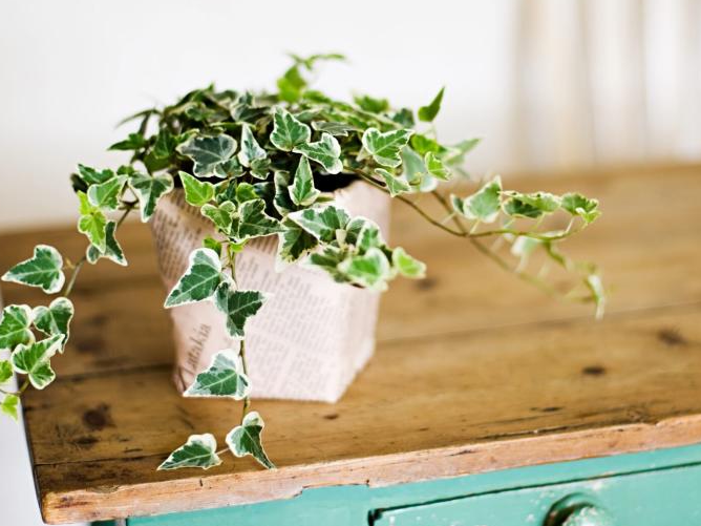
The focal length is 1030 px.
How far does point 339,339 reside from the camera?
0.79 metres

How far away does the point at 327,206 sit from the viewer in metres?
0.69

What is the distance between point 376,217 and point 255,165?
133mm

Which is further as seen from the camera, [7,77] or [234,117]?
[7,77]

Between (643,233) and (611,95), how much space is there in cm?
57

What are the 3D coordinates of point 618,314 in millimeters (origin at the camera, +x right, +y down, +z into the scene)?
(253, 49, 958)

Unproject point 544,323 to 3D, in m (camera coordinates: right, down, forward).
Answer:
(0.18, 0.06, 0.95)

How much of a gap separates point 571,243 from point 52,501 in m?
0.63

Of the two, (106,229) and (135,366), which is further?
(135,366)

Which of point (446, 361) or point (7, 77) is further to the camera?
point (7, 77)

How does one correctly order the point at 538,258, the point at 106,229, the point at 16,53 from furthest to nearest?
the point at 16,53 > the point at 538,258 > the point at 106,229

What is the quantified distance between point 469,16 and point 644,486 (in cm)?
109

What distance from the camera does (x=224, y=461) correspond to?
2.43ft

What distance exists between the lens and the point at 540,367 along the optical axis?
87cm

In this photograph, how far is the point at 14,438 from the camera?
175 cm

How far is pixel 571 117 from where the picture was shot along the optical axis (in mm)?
1653

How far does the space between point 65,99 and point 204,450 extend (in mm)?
1041

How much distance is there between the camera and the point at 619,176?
1.30 meters

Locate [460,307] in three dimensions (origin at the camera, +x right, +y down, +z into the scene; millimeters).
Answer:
(107, 43, 1002)

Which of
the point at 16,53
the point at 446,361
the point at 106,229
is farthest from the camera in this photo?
the point at 16,53

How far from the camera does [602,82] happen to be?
5.41ft

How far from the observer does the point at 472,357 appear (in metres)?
0.90

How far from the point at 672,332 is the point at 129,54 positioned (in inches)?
40.3
